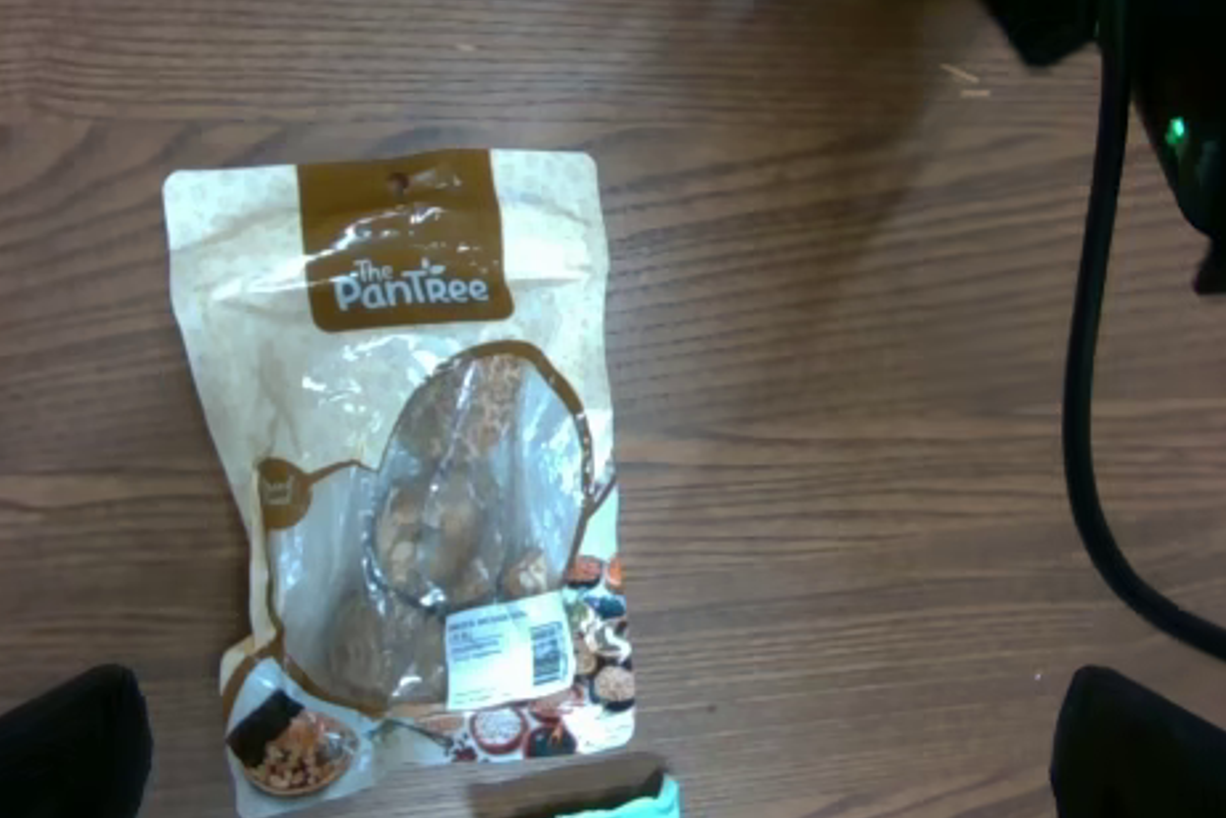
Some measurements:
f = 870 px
The printed white label near [510, 638] has a width of 5 centimetres.
